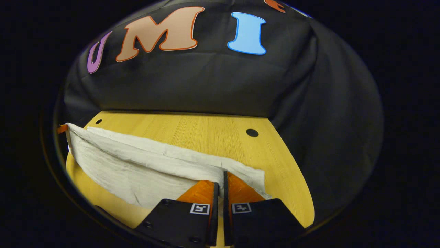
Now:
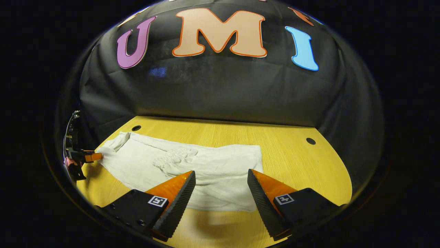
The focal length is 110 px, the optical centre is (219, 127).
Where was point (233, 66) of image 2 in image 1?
[162, 61]
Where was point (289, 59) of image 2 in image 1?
[225, 45]
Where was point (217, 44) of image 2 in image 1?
[148, 45]
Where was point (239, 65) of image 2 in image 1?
[167, 59]
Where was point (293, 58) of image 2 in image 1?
[229, 43]
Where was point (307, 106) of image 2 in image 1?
[249, 94]
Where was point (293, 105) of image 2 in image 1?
[229, 93]
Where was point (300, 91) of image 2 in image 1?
[237, 78]
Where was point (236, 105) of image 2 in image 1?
[168, 97]
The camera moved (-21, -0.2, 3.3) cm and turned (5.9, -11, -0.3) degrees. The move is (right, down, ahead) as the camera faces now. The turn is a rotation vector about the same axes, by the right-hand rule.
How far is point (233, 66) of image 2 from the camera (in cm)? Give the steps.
In image 1: (162, 61)
Lens distortion: too large to triangulate
Depth by eye ≈ 35.4 cm
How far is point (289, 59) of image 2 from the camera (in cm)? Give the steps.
In image 1: (225, 45)
Lens distortion: too large to triangulate
Depth by eye ≈ 30.7 cm
